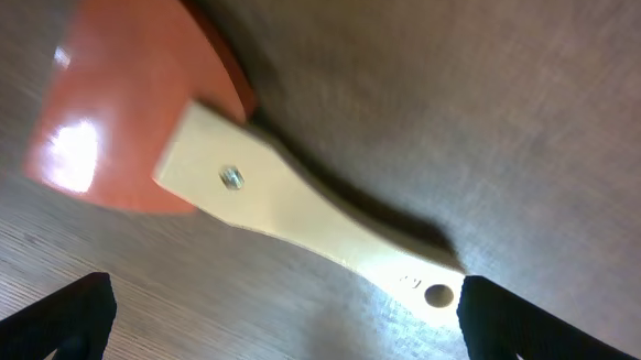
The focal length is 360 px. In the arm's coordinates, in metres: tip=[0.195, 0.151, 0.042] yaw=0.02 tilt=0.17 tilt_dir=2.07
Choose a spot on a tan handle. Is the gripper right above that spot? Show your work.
Tan handle: at (224, 170)
Spot straight below the gripper: (293, 231)
Gap right in the picture ≈ -0.025 m
Gap up in the picture ≈ 0.022 m
Picture right, in the arm's axes = (cos(yaw), sin(yaw)) = (cos(0.02), sin(0.02)) = (1.000, 0.020)
Picture up, in the arm's axes = (-sin(yaw), cos(yaw)) = (-0.020, 1.000)
Move = gap right · picture right + gap up · picture up = -0.025 · (1.000, 0.020) + 0.022 · (-0.020, 1.000) = (-0.025, 0.021) m
Goal = tip + move = (0.195, 0.151) + (-0.025, 0.021) = (0.170, 0.172) m
Distance to move = √((-0.025)² + 0.021²) = 0.033 m
Lined up (within 0.02 m)? 0.033 ≥ 0.02, so no
